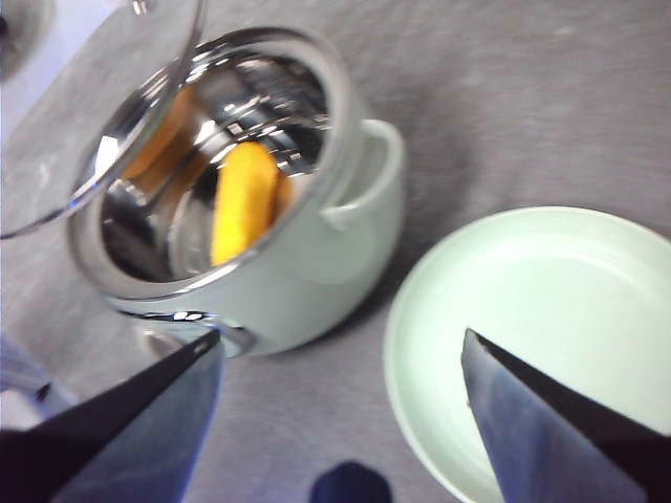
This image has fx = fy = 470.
Q1. Teleop check — nudging the hand 11 inches forward, would it still be short of the plate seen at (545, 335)? Answer yes or no.
A1. no

Q2. If the end effector should aim straight at the lid, what in-plane move is needed, in inches?
A2. left 8.1 inches and up 0.6 inches

Q3. Lateral offset, tool tip to the yellow-orange corn, in inches?
A3. left 3.1 inches

Q4. What lateral offset separates the plate from the gripper's fingertips, in inches?
A4. right 5.2 inches

Q5. Camera view: the steamer left or right of the gripper?
A5. left

Q6. how far forward must the claw go to be level with the yellow-orange corn
Answer in inches.
A6. 9.6 inches

Q7. What's the depth to the lid, in inches?
A7. 15.9 inches

